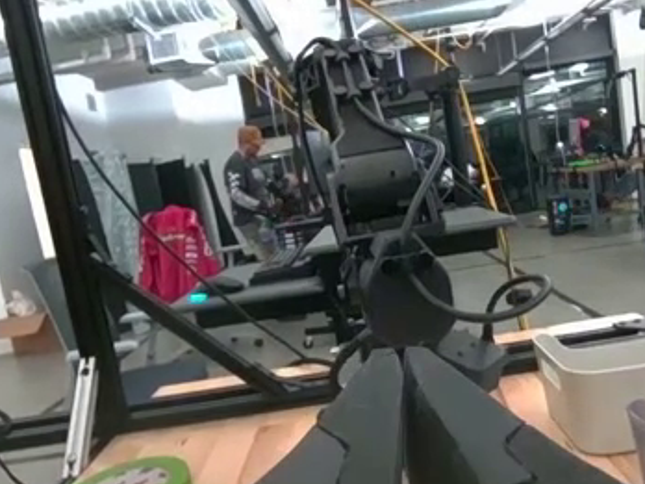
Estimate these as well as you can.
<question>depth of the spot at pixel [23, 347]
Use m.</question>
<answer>It's about 4.850 m away.</answer>
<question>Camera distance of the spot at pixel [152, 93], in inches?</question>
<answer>204.3 in.</answer>
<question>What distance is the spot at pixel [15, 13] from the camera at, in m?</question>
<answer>Its depth is about 0.725 m.</answer>
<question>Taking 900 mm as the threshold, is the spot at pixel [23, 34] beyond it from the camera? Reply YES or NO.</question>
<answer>NO</answer>
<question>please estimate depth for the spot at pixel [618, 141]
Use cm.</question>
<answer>It's 549.0 cm away.</answer>
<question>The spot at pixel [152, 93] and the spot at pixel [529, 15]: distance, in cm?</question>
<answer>About 337.5 cm, straight-line.</answer>
